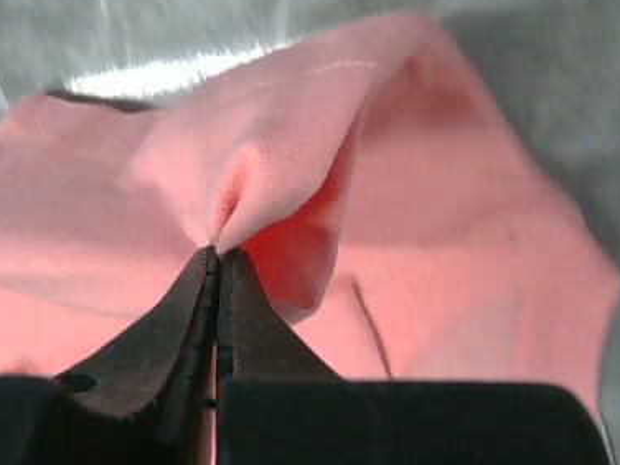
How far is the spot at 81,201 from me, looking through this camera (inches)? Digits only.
9.5
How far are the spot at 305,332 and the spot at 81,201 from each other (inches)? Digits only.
3.9
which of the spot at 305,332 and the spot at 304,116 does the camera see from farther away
spot at 305,332
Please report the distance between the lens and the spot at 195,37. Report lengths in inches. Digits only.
9.3
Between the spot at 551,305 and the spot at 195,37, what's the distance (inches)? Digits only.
6.2
